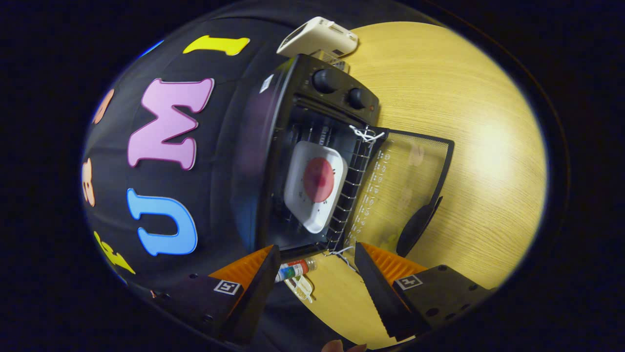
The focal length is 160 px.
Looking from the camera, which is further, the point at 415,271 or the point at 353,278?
the point at 353,278

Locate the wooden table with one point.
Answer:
(478, 146)

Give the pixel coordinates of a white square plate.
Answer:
(314,183)

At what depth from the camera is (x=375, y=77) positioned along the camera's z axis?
27.2 cm

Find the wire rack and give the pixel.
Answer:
[349,195]

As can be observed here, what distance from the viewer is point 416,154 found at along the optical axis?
0.207 metres

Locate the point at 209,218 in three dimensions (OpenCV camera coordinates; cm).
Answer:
(-41.8, 17.7, 48.8)

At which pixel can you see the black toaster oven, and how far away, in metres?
(312, 98), 0.165 metres

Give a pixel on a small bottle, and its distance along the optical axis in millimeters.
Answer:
(295, 270), 339 millimeters

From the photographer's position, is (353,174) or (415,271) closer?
(415,271)

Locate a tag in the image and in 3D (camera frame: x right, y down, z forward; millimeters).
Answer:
(302, 288), at (-46, 412, 388)

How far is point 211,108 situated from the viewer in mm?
425

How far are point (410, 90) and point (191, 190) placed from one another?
71.3 cm

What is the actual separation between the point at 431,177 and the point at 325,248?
0.228 metres

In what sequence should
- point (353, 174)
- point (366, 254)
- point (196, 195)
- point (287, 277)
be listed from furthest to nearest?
point (196, 195) > point (287, 277) > point (353, 174) > point (366, 254)

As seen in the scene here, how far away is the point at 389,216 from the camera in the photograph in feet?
0.742

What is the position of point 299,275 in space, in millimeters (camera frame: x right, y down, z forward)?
(-48, 296, 344)

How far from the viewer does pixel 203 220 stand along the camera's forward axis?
470 mm

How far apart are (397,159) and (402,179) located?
0.131 ft

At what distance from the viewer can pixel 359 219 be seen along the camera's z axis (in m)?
0.268

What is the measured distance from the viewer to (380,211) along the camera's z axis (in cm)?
24.2

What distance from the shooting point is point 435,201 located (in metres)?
0.169

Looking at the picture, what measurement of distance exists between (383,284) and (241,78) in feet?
2.500
